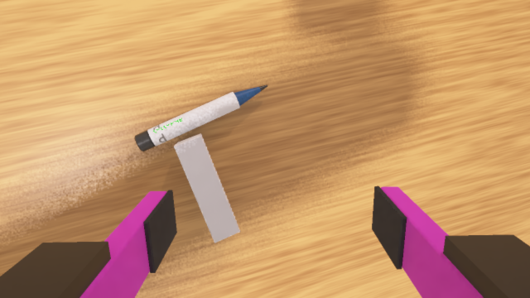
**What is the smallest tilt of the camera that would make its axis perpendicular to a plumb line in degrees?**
78

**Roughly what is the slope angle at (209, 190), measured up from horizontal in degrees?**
0

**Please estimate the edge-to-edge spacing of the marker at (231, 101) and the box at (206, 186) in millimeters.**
4

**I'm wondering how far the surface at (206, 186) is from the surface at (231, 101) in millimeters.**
72

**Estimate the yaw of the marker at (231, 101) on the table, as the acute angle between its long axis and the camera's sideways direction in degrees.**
25

